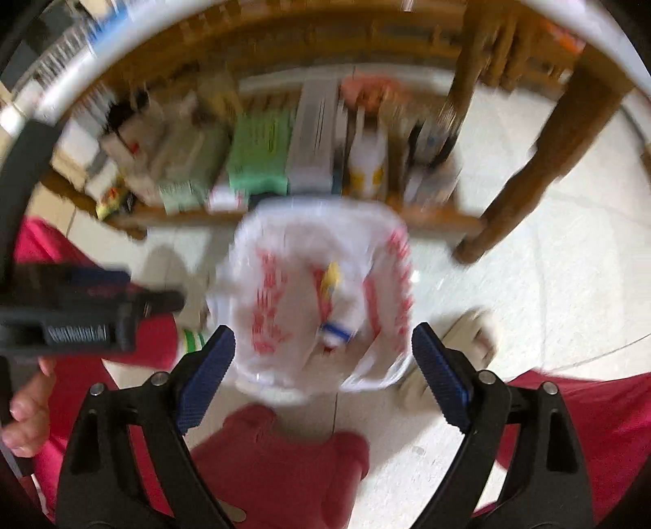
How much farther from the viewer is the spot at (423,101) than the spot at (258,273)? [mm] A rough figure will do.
63
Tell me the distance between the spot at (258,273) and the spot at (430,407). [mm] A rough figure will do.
365
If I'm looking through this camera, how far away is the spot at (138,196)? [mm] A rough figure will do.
435
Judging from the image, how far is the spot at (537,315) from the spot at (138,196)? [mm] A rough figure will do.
969
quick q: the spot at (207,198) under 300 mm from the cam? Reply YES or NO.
NO
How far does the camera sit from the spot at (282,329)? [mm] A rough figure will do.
379
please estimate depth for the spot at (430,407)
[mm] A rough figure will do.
354
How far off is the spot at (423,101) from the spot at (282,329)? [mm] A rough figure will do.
521
